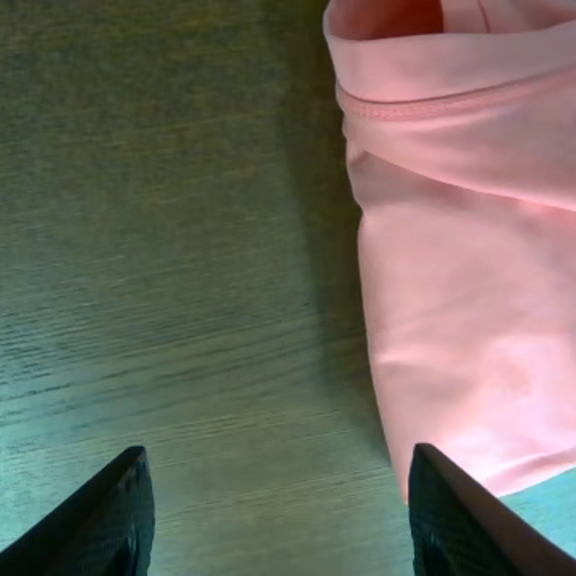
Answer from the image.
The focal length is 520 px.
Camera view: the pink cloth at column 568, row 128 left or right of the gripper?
Right, judging by the image.
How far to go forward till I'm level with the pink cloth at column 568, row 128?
Around 10.5cm to go.
